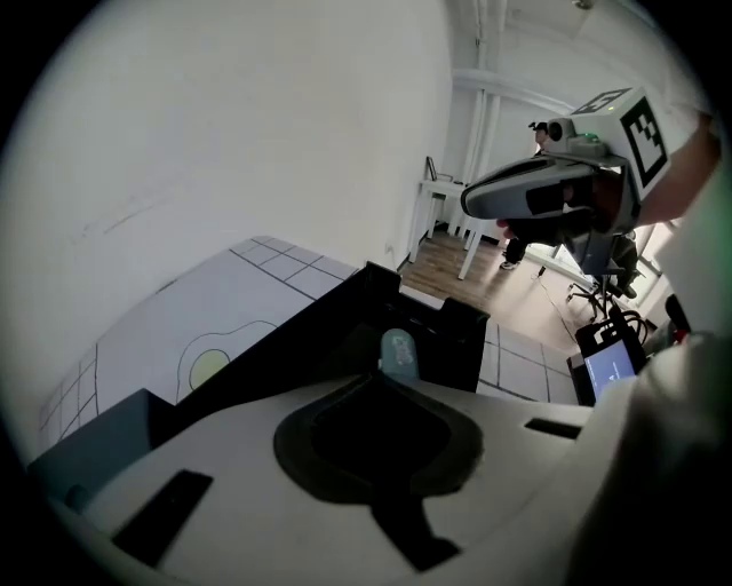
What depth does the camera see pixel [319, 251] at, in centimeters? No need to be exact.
52 cm

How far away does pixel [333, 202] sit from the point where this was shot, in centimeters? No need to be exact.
49 cm

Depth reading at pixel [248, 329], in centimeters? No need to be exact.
16 cm

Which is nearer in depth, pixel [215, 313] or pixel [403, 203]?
pixel [215, 313]

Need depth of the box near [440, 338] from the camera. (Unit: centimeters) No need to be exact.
16 cm

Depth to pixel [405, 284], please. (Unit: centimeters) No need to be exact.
134 cm

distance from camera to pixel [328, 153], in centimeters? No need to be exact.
39 cm

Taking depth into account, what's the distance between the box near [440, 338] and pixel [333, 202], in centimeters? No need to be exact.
49 cm

